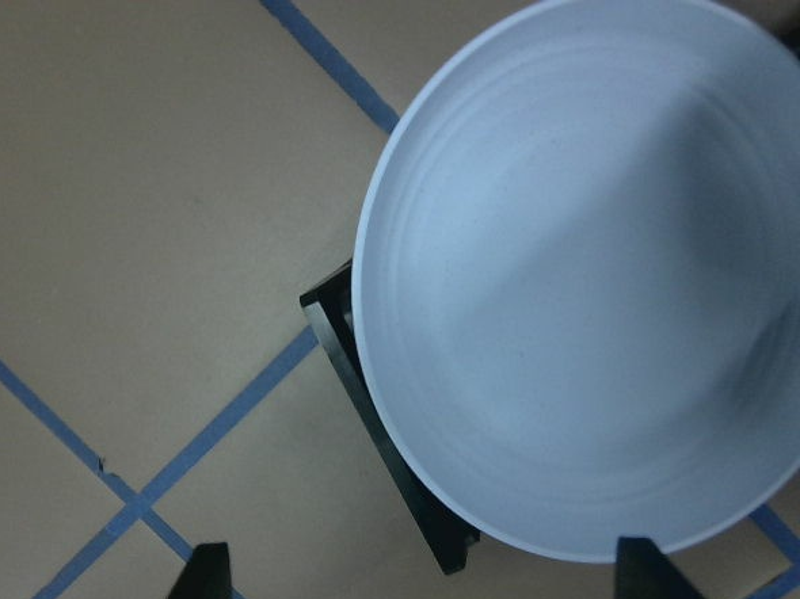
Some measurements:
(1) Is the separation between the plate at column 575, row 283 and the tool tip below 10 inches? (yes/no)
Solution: yes
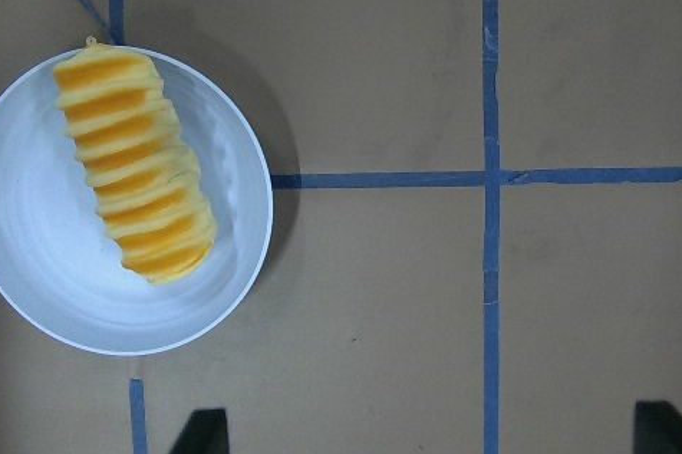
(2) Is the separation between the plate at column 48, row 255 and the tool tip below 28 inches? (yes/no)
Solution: yes
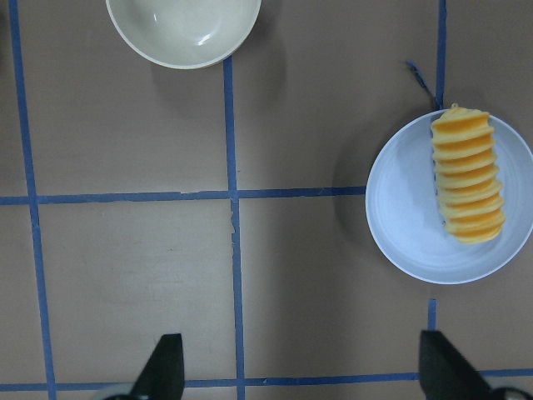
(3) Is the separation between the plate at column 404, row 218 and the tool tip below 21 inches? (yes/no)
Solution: yes
